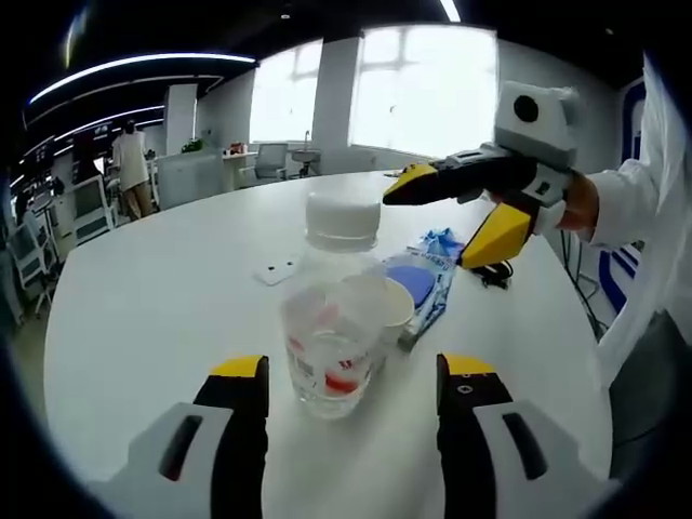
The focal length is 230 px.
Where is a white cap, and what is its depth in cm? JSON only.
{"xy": [342, 224], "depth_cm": 8.7}
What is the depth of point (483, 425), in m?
0.047
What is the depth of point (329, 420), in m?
0.158
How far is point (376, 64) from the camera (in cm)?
207.6
